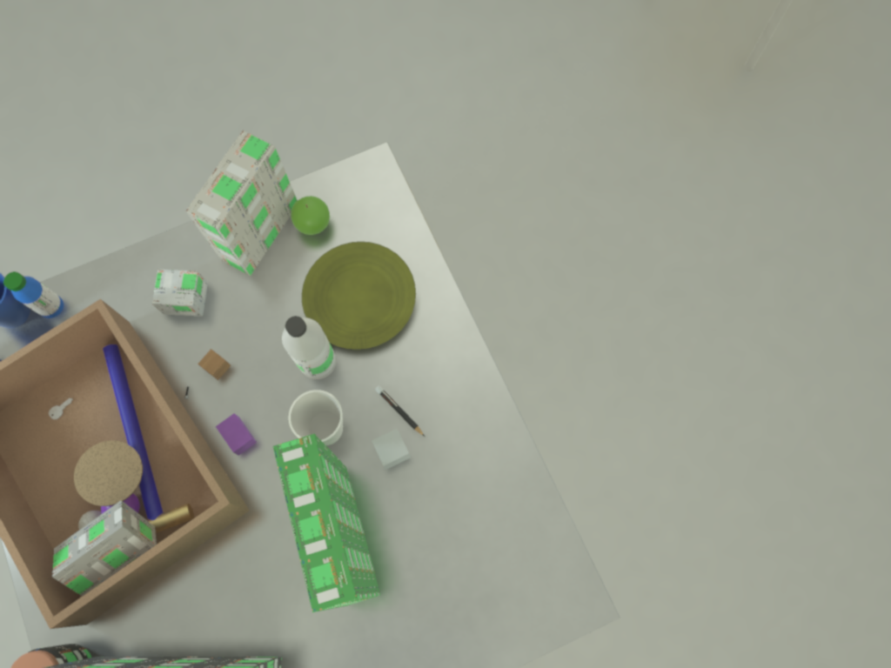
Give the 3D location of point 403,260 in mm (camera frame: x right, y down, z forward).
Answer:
(-74, -129, 1413)

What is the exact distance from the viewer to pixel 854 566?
1.986 m

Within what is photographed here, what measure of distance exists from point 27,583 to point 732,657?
5.104ft

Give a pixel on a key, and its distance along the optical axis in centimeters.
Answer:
(59, 410), 135.9 centimeters

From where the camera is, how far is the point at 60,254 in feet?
7.436

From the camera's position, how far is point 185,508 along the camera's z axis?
1.285 meters

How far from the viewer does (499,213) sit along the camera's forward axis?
7.493 feet

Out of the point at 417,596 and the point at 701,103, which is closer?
the point at 417,596

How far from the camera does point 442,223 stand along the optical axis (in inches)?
89.67

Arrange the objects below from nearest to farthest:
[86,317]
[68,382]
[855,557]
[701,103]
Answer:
[86,317], [68,382], [855,557], [701,103]

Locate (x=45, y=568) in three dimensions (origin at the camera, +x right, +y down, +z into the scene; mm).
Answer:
(-609, 357, 1227)

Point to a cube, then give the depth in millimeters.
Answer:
(214, 364), 1350 millimeters

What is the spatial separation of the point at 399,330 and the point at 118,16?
176.4 centimetres

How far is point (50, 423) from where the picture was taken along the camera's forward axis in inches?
53.38

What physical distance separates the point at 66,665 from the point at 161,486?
303 millimetres

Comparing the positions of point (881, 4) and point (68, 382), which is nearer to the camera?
point (68, 382)

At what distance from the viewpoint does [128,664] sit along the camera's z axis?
44.02 inches

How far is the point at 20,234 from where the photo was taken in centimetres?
228.7

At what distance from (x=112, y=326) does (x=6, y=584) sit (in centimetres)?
111.3
